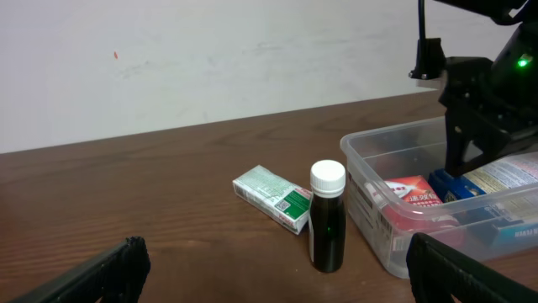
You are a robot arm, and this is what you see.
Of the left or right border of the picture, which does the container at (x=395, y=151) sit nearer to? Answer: right
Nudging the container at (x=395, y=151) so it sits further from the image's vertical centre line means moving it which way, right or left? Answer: right
